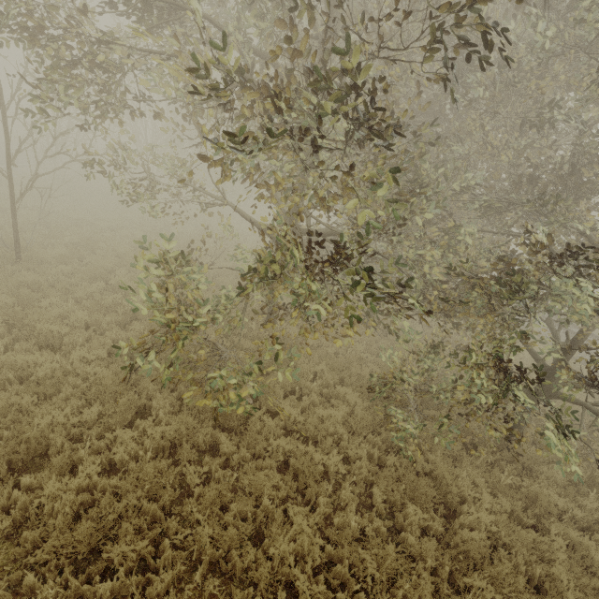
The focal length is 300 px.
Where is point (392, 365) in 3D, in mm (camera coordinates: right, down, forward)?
(1969, 1395, 6332)

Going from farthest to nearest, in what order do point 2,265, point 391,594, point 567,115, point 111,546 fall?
point 2,265 > point 567,115 > point 391,594 > point 111,546

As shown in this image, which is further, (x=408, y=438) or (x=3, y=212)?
(x=3, y=212)

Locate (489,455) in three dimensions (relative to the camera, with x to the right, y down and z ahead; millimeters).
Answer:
(4273, 3496, 6719)

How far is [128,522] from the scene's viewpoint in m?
4.15

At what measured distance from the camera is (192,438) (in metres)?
5.96

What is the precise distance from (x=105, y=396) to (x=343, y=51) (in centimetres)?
698

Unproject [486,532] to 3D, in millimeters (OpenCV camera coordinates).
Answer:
(3307, 4119, 5305)

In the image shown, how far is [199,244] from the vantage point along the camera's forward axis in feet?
51.4

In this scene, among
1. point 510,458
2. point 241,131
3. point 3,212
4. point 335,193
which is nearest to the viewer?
point 241,131

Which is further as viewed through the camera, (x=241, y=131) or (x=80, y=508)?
(x=80, y=508)

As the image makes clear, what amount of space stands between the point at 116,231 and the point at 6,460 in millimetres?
12654

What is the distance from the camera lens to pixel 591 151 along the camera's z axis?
598 centimetres

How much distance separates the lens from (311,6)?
11.4 feet

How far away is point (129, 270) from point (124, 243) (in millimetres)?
2772

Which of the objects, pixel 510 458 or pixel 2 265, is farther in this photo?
pixel 2 265

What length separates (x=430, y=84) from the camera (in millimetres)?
7734

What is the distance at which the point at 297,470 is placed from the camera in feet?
18.2

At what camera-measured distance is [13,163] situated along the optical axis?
29.1 ft

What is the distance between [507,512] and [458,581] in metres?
2.08

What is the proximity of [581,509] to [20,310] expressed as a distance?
1357cm

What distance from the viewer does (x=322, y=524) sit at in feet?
17.0

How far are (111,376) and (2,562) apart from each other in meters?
3.00
